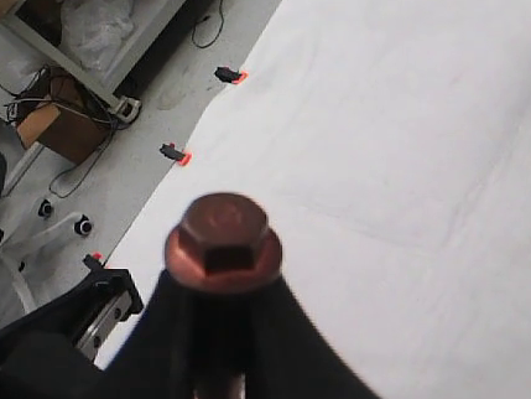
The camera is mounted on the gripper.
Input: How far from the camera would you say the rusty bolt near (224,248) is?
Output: 99mm
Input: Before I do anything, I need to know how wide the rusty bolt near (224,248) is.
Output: 20mm
